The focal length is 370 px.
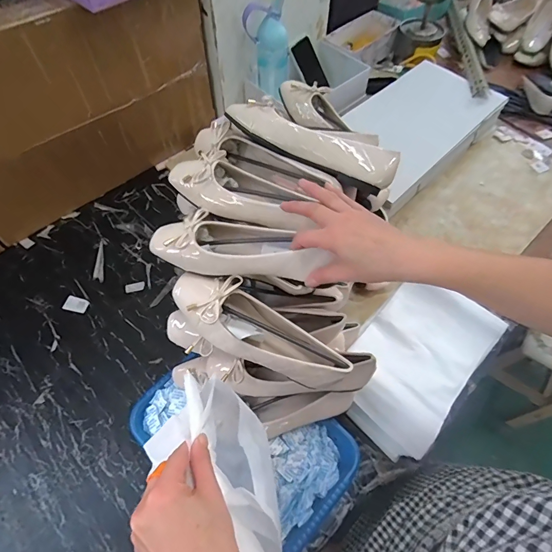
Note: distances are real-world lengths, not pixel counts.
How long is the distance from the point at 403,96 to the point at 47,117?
0.953 metres

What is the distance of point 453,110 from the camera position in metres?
1.092

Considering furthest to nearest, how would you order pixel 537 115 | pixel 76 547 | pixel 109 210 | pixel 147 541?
pixel 537 115 → pixel 109 210 → pixel 76 547 → pixel 147 541

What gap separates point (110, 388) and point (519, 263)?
69.5cm

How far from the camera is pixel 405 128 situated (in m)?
1.209

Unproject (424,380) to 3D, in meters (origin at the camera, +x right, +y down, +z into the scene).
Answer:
(0.274, 0.193, 0.678)

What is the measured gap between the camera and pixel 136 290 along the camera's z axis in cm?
81.9

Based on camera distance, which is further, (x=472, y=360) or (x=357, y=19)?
(x=357, y=19)

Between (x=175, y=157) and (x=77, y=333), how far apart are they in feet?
1.753

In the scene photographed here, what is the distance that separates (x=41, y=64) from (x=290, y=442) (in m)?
0.797

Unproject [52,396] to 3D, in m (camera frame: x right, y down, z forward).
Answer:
(-0.426, 0.229, 0.702)

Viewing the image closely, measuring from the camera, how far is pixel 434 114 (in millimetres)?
1131

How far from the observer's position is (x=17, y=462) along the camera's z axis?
64.3 centimetres

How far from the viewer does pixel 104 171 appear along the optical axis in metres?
0.912

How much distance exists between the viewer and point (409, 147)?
125.7 centimetres

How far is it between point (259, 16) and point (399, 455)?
0.953m

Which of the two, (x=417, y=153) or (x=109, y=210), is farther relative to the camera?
(x=417, y=153)

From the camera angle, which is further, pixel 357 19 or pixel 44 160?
pixel 357 19

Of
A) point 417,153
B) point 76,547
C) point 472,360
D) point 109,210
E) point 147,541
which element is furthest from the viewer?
point 417,153

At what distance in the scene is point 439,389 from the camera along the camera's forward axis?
671mm

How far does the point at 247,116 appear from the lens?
0.507 m

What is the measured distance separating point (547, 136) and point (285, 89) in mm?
890

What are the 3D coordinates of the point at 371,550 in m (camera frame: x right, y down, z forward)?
(0.134, 0.383, 0.514)
